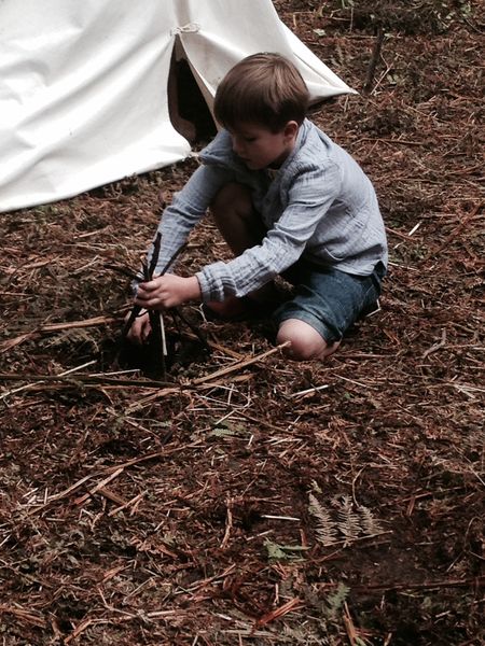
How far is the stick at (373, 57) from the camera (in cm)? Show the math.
Edges: (382, 28), (365, 93)
Actual span ≈ 36.1 cm
Span in the image = √((382 − 365)² + (93 − 28)²) = 67 px
Focal length ≈ 1080 px
Distance from the camera = focal length × actual span ÷ span in the image = 1080 × 36.1 ÷ 67 = 581.9 cm
